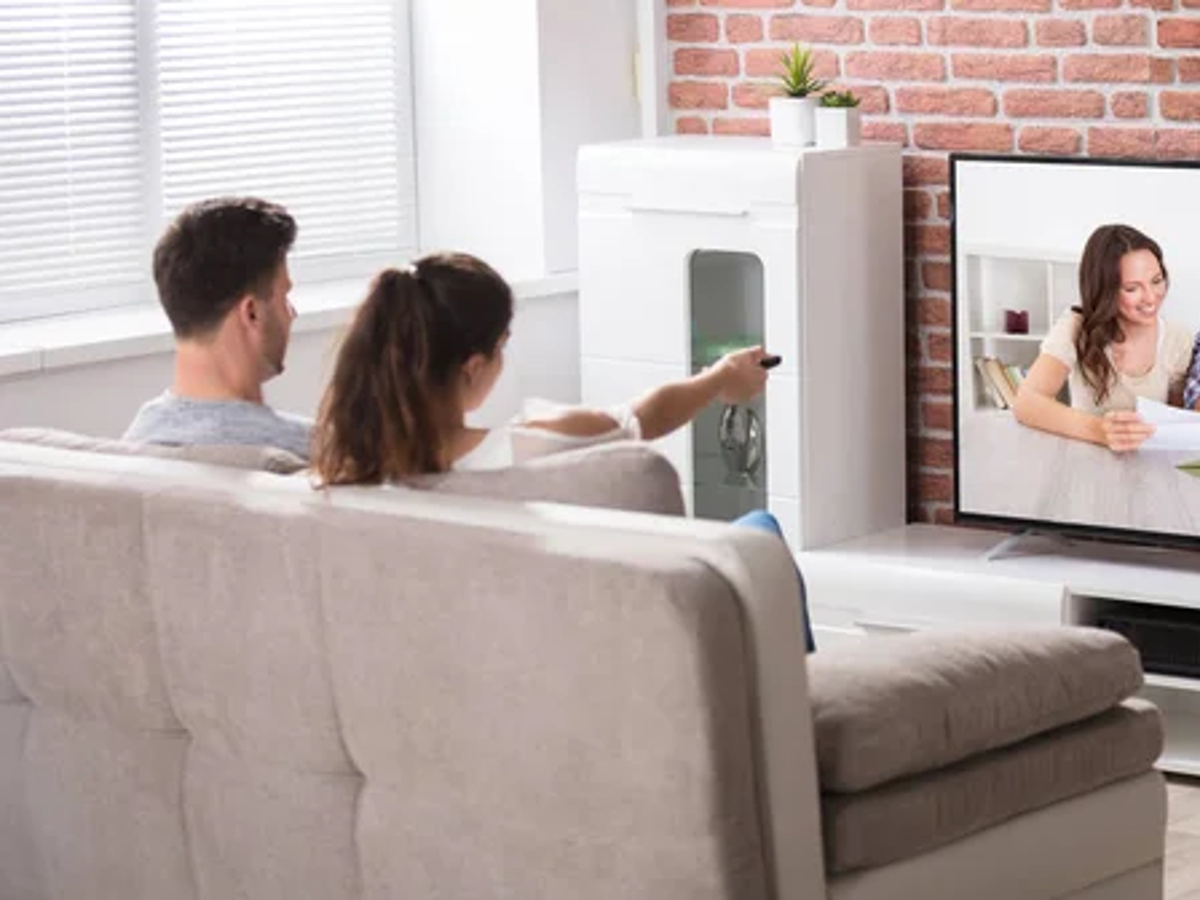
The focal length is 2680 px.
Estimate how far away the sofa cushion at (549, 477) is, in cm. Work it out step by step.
Edge pixels: (408, 482), (685, 510)
Physical span ≈ 35.5 cm
Apparent span = √((685 − 408)² + (510 − 482)²) = 278 px
Distance from the camera = focal length × physical span / apparent span = 2680 × 35.5 / 278 = 342.2 cm
